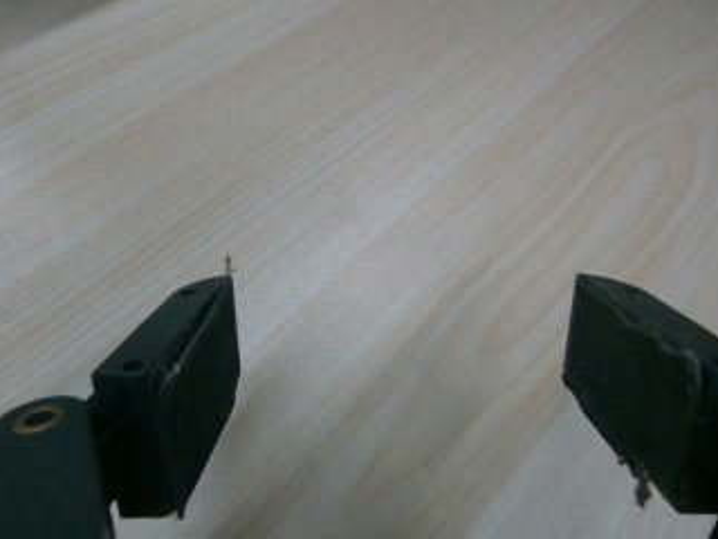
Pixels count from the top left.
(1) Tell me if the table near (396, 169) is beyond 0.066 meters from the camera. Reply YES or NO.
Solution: YES
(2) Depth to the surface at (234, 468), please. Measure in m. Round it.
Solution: 0.11
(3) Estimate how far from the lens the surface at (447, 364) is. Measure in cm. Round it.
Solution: 13
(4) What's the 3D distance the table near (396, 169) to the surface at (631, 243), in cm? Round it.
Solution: 8
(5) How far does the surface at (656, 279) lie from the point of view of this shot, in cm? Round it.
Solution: 14
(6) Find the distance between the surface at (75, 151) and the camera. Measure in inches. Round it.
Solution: 6
